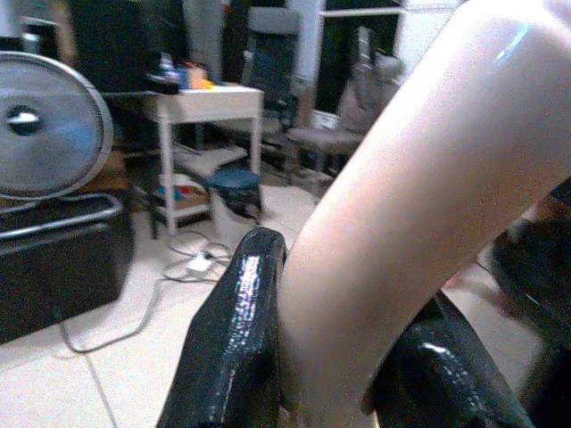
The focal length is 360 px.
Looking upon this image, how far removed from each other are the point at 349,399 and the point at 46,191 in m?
1.20

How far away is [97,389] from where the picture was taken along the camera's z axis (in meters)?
0.94

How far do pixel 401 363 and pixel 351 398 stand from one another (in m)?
0.01

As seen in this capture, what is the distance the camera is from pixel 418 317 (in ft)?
0.20

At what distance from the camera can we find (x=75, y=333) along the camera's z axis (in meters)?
1.08

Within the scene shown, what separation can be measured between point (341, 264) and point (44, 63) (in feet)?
4.26

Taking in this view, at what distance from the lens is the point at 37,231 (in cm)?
102.5

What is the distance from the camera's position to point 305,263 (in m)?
0.06

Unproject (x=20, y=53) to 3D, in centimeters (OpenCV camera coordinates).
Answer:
(-74.6, -44.2, 102.8)

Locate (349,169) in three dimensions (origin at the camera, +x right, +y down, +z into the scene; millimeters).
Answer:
(11, -7, 62)

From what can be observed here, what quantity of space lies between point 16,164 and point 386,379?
1.22 metres

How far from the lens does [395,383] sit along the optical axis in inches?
2.35

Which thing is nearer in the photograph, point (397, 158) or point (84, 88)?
point (397, 158)

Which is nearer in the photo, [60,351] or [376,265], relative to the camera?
[376,265]

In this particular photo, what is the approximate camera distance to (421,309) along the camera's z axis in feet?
0.20

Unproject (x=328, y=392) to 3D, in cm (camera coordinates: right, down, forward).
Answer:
(0.8, 3.2, 6.4)

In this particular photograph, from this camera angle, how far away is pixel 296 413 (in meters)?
0.07

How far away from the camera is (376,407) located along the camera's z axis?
0.07 m

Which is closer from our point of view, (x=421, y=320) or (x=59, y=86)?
(x=421, y=320)

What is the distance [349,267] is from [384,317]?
1.0 centimetres
